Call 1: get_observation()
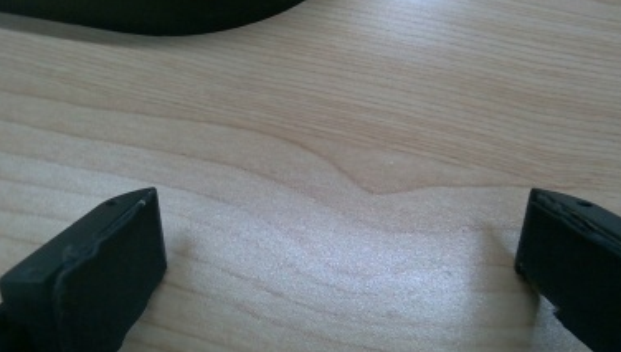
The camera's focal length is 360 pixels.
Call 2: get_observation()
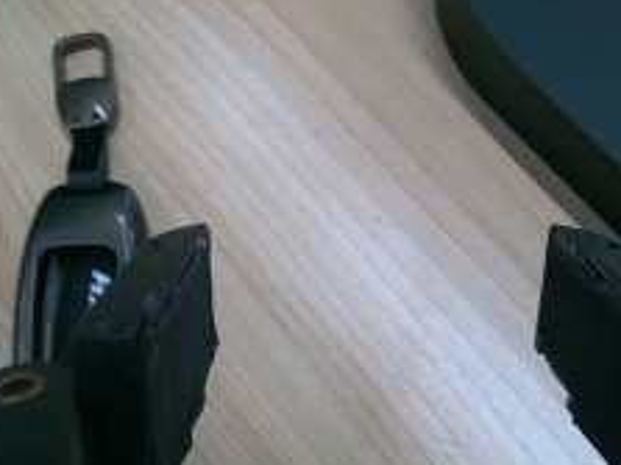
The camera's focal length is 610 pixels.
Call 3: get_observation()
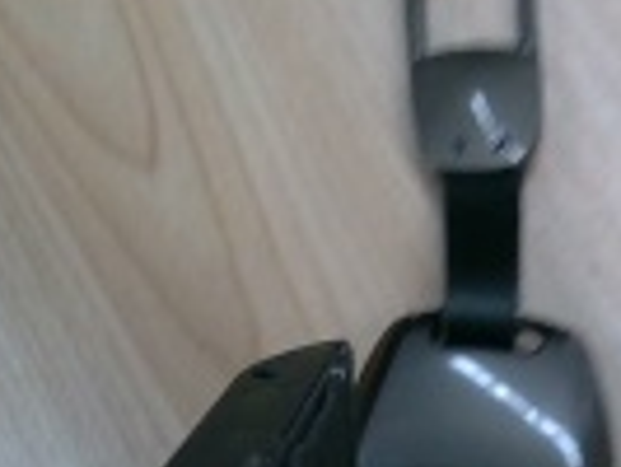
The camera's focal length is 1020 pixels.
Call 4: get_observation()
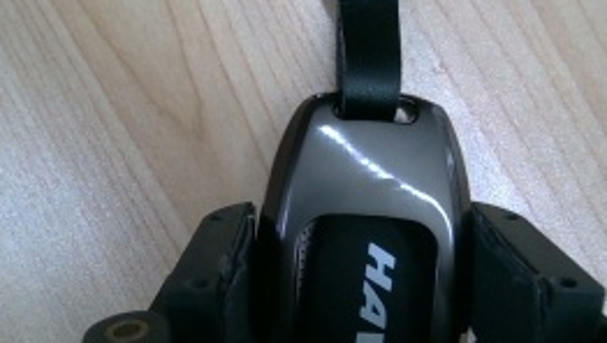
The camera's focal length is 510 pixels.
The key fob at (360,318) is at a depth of 8 cm.
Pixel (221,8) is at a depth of 11 cm.
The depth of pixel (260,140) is 11 cm.
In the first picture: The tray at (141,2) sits 12 cm from the camera.
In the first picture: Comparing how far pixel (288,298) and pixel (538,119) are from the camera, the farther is pixel (538,119).
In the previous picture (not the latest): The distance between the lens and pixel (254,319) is 17 cm.
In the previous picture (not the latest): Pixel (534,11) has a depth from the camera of 17 cm.
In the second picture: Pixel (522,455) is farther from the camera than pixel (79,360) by 12 cm.
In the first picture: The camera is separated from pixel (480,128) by 12 cm.
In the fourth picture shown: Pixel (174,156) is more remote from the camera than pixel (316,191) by 3 cm.
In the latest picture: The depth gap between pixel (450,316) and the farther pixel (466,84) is 3 cm.
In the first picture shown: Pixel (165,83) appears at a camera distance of 12 cm.
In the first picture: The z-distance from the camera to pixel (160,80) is 12 cm.
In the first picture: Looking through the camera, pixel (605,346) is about 6 cm away.
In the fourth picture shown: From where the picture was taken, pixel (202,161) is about 11 cm away.
